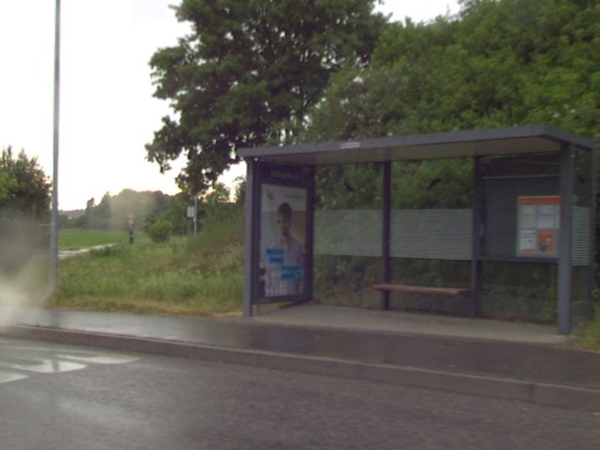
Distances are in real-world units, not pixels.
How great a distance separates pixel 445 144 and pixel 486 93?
88.9 inches

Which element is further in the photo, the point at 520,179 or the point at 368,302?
the point at 368,302

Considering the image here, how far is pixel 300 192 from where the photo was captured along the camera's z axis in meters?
12.4

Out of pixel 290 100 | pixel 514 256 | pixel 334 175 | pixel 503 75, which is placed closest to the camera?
pixel 514 256

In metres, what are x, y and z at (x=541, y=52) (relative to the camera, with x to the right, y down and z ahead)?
(4.06, -2.85, 13.32)

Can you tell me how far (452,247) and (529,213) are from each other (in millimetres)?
1528

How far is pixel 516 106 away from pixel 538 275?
3136 millimetres

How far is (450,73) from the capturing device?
1403 cm

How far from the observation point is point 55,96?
14956 mm

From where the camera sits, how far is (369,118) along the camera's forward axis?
14465 mm

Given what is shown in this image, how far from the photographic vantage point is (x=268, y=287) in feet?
38.4

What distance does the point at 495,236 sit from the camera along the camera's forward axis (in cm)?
1083

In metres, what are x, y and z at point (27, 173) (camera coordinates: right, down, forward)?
(-20.59, -3.80, 55.75)

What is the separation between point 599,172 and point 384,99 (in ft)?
16.7

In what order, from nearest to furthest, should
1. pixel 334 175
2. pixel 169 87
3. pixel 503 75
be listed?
1. pixel 503 75
2. pixel 334 175
3. pixel 169 87

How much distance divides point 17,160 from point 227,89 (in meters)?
41.3

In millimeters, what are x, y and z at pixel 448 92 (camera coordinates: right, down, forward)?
(2598, -2282, 13714)

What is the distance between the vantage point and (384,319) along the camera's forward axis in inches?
413

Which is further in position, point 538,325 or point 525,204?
point 525,204

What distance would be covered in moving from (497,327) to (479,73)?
5725mm

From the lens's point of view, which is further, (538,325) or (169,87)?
(169,87)

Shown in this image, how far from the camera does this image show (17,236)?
5504 centimetres

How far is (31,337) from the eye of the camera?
10675 mm
